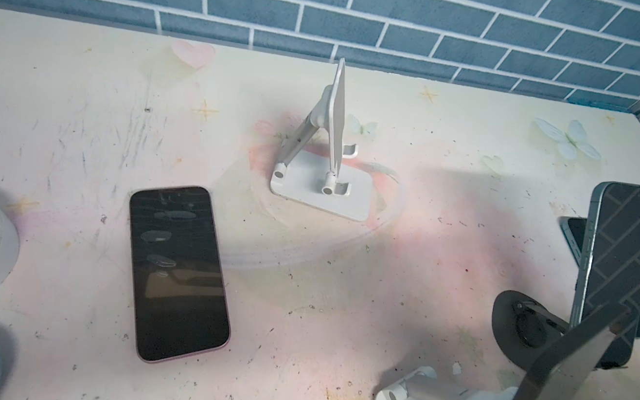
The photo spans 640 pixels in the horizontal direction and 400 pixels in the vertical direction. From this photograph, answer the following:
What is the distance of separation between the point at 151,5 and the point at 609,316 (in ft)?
1.780

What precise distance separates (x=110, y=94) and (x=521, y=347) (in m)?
0.506

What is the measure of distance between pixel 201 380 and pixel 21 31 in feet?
1.376

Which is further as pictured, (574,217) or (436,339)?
(574,217)

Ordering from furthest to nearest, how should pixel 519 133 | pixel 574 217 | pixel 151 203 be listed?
pixel 519 133 > pixel 574 217 > pixel 151 203

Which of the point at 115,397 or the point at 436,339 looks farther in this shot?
the point at 436,339

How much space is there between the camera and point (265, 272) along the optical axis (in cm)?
30.0

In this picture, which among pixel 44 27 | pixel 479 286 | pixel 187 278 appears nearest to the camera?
pixel 187 278

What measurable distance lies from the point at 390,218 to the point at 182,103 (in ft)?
0.883

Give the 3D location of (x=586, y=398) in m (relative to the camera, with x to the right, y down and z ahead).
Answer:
(0.270, 0.188, 0.320)

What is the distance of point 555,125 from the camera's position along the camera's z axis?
0.587 meters

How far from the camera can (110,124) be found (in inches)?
13.68

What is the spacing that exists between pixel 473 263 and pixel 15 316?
1.419ft

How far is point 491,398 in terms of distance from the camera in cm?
19.1

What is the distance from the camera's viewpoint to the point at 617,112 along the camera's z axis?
0.669 m

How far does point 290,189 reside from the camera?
1.160ft

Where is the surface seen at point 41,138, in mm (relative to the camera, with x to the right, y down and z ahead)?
(-270, -54, 316)

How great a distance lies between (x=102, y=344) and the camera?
0.233m

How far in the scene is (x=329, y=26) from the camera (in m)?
0.508

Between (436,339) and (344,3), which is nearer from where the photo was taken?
(436,339)

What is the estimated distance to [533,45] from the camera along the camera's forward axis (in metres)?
0.579

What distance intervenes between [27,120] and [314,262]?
31.1 cm

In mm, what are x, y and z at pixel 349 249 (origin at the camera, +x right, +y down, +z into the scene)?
(30, 51, 340)
